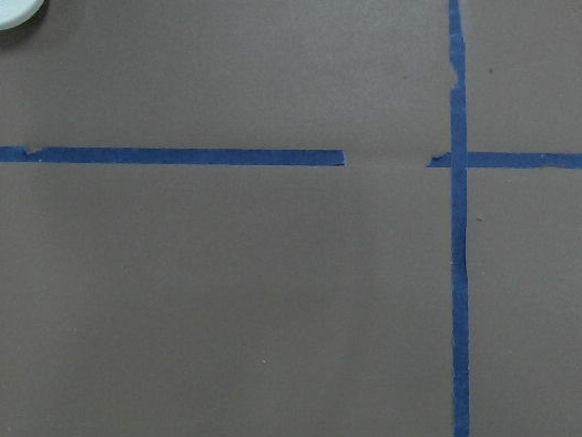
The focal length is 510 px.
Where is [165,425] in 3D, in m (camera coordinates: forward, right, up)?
(0.303, -0.075, -0.124)

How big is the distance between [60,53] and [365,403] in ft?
0.939

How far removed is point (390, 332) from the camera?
313mm

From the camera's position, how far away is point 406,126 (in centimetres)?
32.5

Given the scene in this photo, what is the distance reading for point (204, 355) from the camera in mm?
307

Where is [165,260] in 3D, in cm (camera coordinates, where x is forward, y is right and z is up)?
(31.2, -7.7, -2.5)

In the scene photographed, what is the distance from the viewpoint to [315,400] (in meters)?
0.308

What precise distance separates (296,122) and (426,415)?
19.6cm

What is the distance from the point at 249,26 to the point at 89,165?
134mm

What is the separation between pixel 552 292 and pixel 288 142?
188mm

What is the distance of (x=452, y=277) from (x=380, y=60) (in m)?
0.144

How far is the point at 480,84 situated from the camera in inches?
12.98

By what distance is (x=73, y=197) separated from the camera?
1.026 ft

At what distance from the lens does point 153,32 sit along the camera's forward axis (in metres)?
0.324

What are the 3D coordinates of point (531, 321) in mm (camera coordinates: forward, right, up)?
(317, 148, -63)

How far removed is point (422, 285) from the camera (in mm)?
316

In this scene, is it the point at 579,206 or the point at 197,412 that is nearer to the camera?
the point at 197,412

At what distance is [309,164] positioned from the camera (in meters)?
0.320

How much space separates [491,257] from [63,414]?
0.907ft
